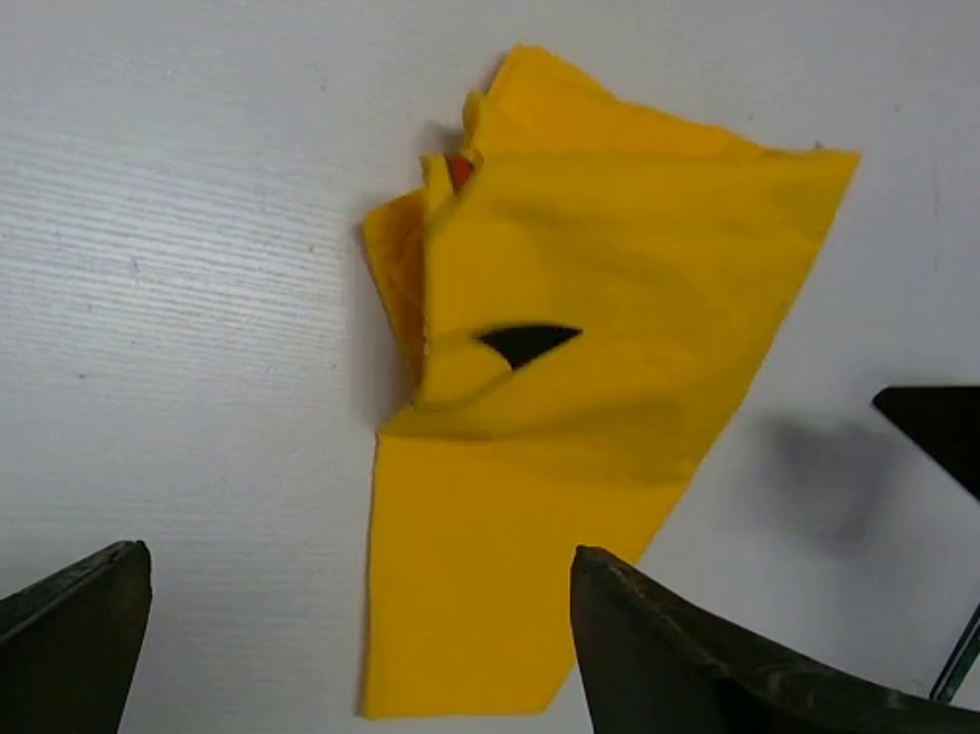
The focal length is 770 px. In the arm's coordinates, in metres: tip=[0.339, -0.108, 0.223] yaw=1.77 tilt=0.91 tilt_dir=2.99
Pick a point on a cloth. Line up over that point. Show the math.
Cloth: pixel (590, 272)
Where the gripper would land: (188, 491)
Error right in the image: about 0.163 m
Error up in the image: about 0.097 m
Image right, in the arm's axes = (cos(yaw), sin(yaw)) = (cos(1.77), sin(1.77)) = (-0.198, 0.980)
Image up, in the arm's axes = (-sin(yaw), cos(yaw)) = (-0.980, -0.198)
Move = error right * image right + error up * image up = 0.163 * (-0.198, 0.980) + 0.097 * (-0.980, -0.198) = (-0.127, 0.141) m
New position = tip + move = (0.339, -0.108) + (-0.127, 0.141) = (0.212, 0.033) m
Distance to move = sqrt((-0.127)^2 + 0.141^2) = 0.190 m
Lined up before the move (within 0.02 m)? 0.190 >= 0.02, so no
